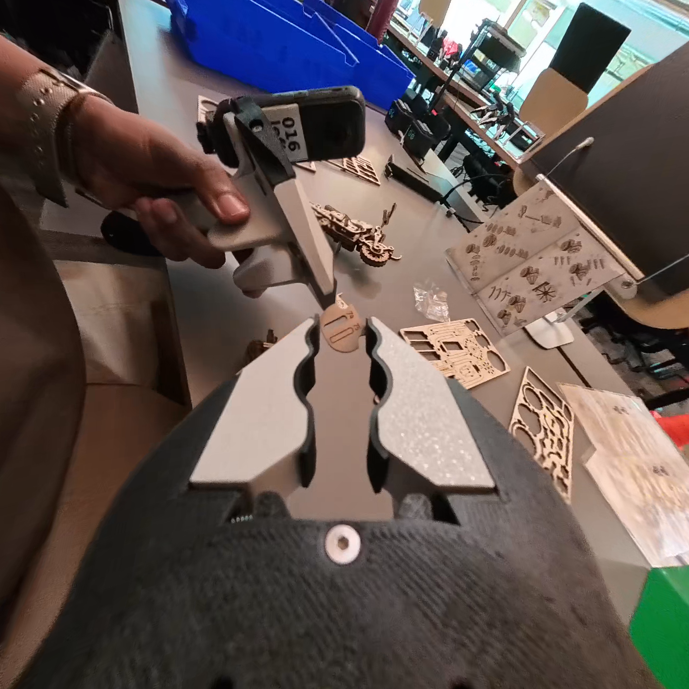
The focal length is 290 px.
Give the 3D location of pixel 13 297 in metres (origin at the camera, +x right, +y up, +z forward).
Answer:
(-0.190, 0.027, 0.166)

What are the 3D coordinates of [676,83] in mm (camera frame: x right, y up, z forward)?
(444, 350, 387)

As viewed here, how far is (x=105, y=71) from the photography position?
0.576 m

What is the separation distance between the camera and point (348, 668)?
0.038 m

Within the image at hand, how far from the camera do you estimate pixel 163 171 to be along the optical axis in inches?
6.91

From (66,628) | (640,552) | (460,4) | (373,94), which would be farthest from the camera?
(460,4)

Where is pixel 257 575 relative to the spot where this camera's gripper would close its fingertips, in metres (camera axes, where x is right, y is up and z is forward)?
(-0.014, -0.051, -0.107)

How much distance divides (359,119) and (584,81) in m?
2.042

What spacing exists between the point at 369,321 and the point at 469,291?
0.404 metres

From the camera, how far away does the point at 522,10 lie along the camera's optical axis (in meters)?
4.904

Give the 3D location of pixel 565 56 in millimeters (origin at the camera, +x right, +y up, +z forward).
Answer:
(1119, 1460, 1467)

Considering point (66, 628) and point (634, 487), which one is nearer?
point (66, 628)

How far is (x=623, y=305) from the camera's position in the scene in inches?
15.39

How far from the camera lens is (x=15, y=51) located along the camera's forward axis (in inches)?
6.54

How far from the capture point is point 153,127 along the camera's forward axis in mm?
172

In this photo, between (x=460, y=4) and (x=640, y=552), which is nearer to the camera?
(x=640, y=552)

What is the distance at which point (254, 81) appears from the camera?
1.690 ft

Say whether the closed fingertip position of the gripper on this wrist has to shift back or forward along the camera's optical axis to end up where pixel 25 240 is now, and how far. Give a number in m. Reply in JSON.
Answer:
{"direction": "forward", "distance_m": 0.037}

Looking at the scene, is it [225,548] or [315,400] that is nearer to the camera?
[225,548]

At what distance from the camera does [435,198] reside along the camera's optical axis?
627mm

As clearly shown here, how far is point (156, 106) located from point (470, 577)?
0.516 metres

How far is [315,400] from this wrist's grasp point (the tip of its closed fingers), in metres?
0.107

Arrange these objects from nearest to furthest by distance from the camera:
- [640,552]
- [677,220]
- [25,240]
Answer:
1. [25,240]
2. [640,552]
3. [677,220]

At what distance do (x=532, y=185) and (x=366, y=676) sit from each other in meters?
0.609

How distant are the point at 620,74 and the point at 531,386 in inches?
263.48

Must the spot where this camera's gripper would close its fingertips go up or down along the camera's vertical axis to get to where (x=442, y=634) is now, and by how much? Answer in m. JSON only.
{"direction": "down", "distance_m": 0.055}

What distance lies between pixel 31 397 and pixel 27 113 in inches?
6.38
